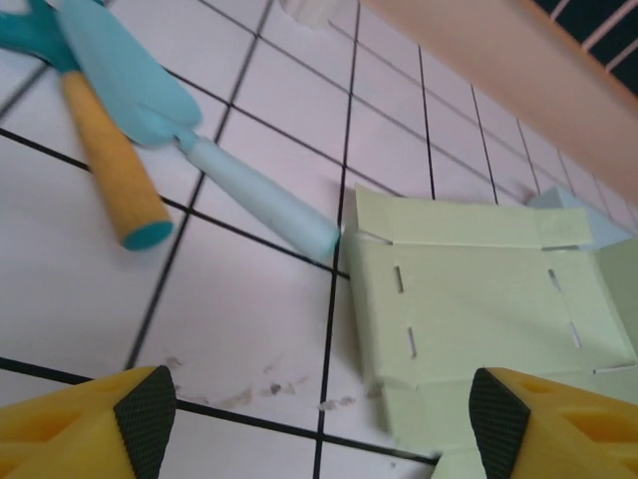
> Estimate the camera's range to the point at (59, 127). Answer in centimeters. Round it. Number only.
20
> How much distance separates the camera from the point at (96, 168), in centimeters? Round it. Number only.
19
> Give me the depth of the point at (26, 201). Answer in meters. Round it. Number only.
0.18
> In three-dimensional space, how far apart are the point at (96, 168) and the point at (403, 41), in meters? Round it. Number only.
0.44
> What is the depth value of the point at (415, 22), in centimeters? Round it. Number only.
54
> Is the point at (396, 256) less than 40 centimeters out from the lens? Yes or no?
yes
